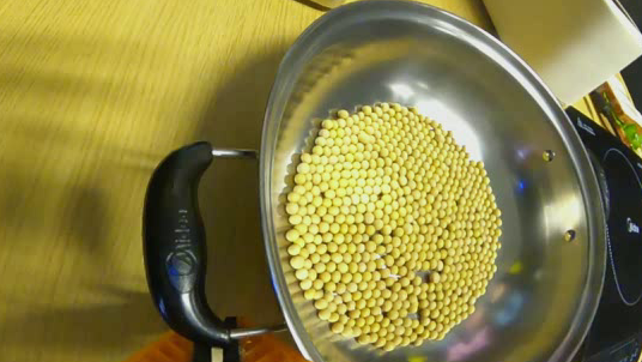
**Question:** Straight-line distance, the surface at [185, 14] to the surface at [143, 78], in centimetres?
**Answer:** 7.1 centimetres

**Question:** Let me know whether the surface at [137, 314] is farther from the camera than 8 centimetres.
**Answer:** yes

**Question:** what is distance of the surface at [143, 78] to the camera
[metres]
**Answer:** 0.201 metres

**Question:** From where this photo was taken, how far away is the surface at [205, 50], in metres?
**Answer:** 0.229 metres

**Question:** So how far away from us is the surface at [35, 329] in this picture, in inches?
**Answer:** 5.1 inches

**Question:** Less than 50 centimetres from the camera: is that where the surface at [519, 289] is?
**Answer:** yes

